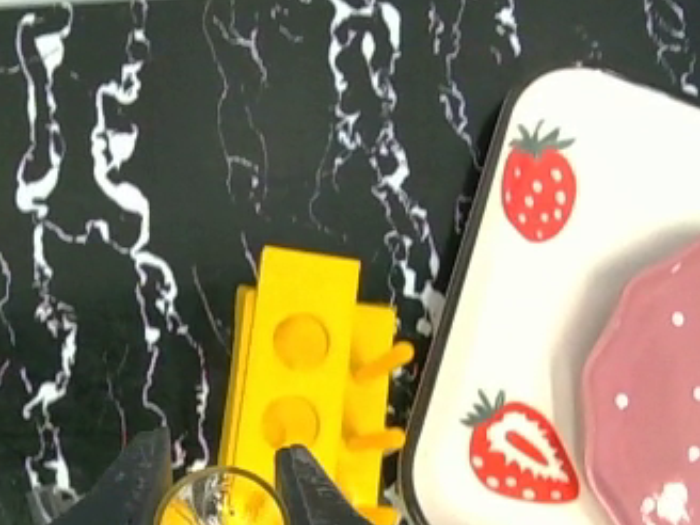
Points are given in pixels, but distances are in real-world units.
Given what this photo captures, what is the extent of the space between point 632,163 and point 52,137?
0.300 m

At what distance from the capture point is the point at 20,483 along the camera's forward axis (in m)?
0.365

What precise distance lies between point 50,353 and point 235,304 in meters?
0.093

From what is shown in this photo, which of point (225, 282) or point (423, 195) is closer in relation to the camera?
point (225, 282)

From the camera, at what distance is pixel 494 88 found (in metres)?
0.464

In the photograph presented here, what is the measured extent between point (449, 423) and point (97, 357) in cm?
17.4

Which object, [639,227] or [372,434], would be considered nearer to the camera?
[372,434]

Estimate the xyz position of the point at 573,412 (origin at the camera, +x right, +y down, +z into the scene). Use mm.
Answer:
(109, 75, 423)

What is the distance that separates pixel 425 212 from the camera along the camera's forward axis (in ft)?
1.441

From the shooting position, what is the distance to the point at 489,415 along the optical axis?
415mm

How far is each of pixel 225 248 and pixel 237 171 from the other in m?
0.041

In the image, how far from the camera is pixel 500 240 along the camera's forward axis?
1.435 ft

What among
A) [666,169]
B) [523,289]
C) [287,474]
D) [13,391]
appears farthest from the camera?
[666,169]

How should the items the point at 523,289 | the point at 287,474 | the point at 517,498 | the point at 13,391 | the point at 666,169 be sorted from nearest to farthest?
1. the point at 287,474
2. the point at 13,391
3. the point at 517,498
4. the point at 523,289
5. the point at 666,169

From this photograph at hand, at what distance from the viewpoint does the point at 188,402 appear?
1.281ft

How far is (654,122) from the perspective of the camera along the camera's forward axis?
467mm

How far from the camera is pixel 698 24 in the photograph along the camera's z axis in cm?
49.9

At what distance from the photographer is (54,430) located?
375 millimetres

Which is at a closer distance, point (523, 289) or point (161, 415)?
point (161, 415)

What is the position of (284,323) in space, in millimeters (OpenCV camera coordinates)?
(-25, 23, 318)

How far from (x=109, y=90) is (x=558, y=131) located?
9.15 inches

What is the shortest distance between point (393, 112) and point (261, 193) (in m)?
0.083

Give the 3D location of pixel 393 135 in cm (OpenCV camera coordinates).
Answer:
(2.1, -6.5, 44.6)
